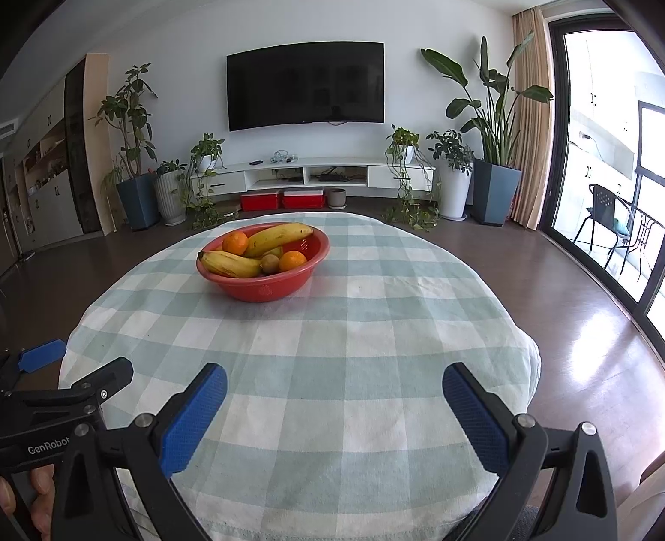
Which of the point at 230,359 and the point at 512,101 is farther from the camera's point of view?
the point at 512,101

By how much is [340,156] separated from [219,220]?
1175mm

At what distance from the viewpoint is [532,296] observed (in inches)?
44.83

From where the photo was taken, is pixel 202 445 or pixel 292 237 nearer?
pixel 202 445

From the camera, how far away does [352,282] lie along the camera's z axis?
384 mm

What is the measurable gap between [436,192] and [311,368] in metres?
2.09

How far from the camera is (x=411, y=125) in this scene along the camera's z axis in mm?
1952

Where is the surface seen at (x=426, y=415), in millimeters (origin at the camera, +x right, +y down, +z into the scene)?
(83, 126, 195)

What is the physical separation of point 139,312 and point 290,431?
0.30m

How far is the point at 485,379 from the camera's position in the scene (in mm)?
219

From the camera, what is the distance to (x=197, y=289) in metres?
0.37

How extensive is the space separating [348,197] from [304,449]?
92.91 inches

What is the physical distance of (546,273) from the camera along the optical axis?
133.1cm

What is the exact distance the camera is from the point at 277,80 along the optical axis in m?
1.77

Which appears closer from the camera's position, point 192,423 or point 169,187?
point 192,423

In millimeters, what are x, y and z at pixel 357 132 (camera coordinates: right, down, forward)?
(217, -1203, 2056)

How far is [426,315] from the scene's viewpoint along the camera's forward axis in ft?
1.02
